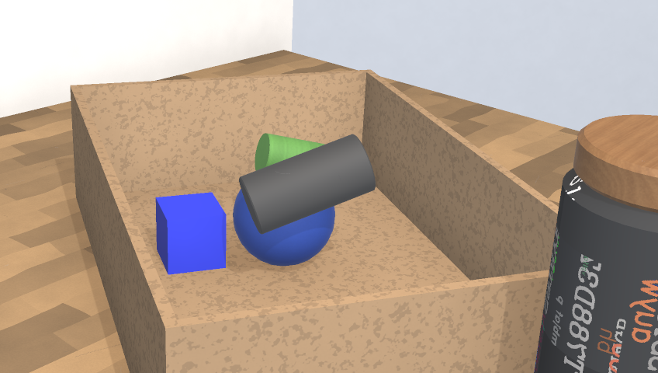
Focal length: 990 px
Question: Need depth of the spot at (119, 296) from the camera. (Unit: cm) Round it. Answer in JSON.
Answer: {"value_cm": 47}

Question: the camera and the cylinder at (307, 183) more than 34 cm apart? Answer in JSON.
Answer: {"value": true}

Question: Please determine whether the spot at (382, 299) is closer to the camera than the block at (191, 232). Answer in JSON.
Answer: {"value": true}

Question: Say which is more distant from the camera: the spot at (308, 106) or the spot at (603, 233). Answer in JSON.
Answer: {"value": "spot at (308, 106)"}

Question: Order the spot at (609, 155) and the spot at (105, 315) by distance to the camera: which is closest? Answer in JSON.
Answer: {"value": "spot at (609, 155)"}

